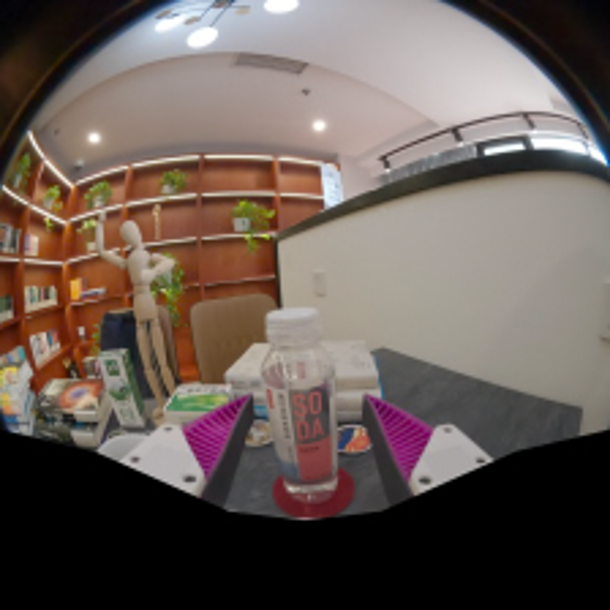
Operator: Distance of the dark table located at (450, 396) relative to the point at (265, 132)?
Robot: 2410 mm
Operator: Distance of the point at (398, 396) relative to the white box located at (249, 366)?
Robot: 262 mm
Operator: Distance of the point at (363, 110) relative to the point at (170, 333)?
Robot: 2228 mm
